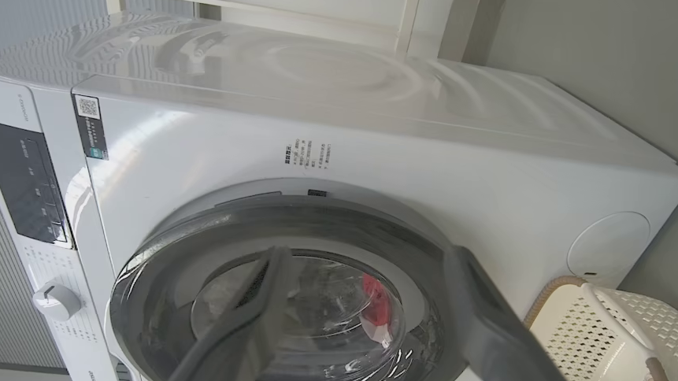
What's the depth of the surface at (571, 349) in this frame? -> 20.3 inches
What's the depth of the surface at (663, 290) in this frame? -> 18.0 inches
What's the depth of the surface at (261, 205) in this frame? -> 14.5 inches
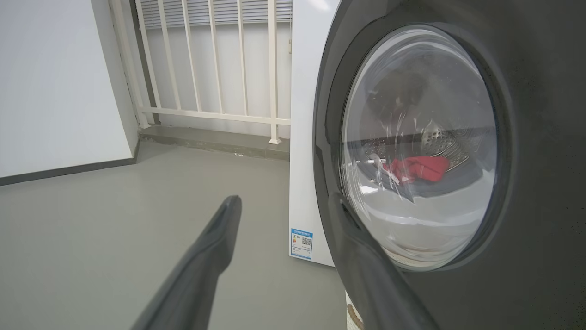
What's the depth of the small blue label seen at (301, 242) in this frame? -> 25.7 inches
What's the depth of the white wall seen at (52, 82) in this frame? -> 39.5 inches
What's the depth of the white railing seen at (217, 68) in this frame? -> 46.7 inches
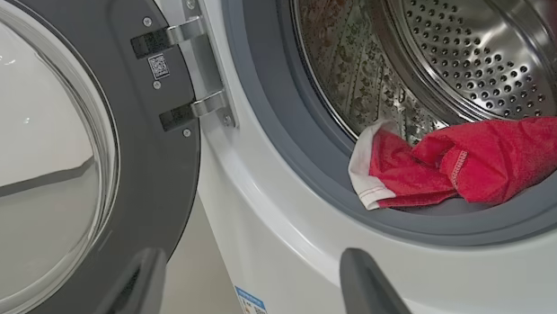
What's the depth of the surface at (206, 24) in this frame? -> 16.3 inches
What's the depth of the drum seen at (472, 45) in this frame? -> 22.4 inches
What's the depth of the surface at (257, 187) in this frame? -> 18.7 inches
